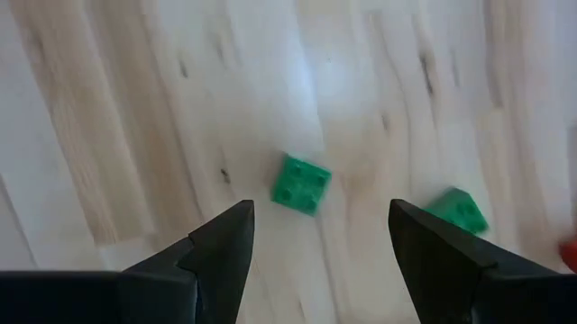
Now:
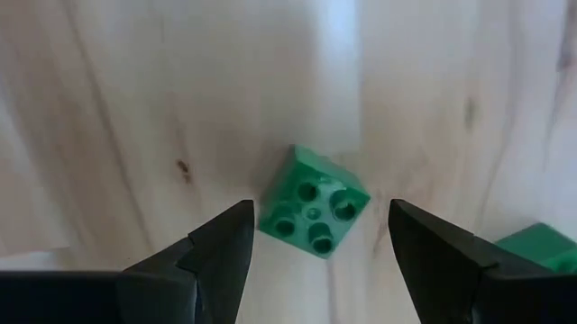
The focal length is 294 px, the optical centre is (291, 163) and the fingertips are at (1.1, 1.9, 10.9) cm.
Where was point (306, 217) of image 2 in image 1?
[296, 187]
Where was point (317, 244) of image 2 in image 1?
[306, 204]
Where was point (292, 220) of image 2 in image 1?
[290, 191]
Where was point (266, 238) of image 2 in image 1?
[274, 204]
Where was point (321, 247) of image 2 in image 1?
[309, 207]
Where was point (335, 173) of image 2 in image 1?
[312, 163]
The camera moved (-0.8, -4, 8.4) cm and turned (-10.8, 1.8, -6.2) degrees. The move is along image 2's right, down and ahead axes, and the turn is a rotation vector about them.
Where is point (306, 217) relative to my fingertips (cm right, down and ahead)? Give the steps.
Same point in image 1: (296, 187)
Lens distortion: small
Corrected for the turn = (296, 187) rotated by (10.8, -1.8, 6.2) degrees = (287, 131)
Disparity in y = 131 - 217 = -86 px
Pixels from centre = 131 - 163 = -32 px
Depth = (focal length · move down - pixels from centre · move ahead) / disparity = (294 · (-4) - (-32) · 8.4) / (-86) = (-1176 - (-268.8)) / (-86) = -907.2 / (-86) = 10.5 cm
Right of the camera = (x - centre x) · depth / focal length = (306 - 291) · 10.5 / 294 = 0.5 cm
Down from the camera = (y - centre y) · depth / focal length = (217 - 163) · 10.5 / 294 = 1.9 cm
Offset = (right, down, depth) - fingertips = (0.5, 1.9, 10.5) - (1.1, 1.9, 10.9) = (-0.6, 0.0, -0.4) cm
Between the fingers? yes
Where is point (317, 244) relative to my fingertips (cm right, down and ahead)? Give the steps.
Same point in image 1: (306, 204)
Lens distortion: small
Corrected for the turn = (306, 204) rotated by (10.8, -1.8, 6.2) degrees = (295, 149)
Disparity in y = 149 - 244 = -95 px
Pixels from centre = 149 - 163 = -14 px
Depth = (focal length · move down - pixels from centre · move ahead) / disparity = (294 · (-4) - (-14) · 8.4) / (-95) = (-1176 - (-117.6)) / (-95) = -1058.4 / (-95) = 11.1 cm
Right of the camera = (x - centre x) · depth / focal length = (317 - 291) · 11.1 / 294 = 1.0 cm
Down from the camera = (y - centre y) · depth / focal length = (244 - 163) · 11.1 / 294 = 3.1 cm
Offset = (right, down, depth) - fingertips = (1.0, 3.1, 11.1) - (1.1, 1.9, 10.9) = (-0.1, 1.2, 0.2) cm
Between the fingers? maybe
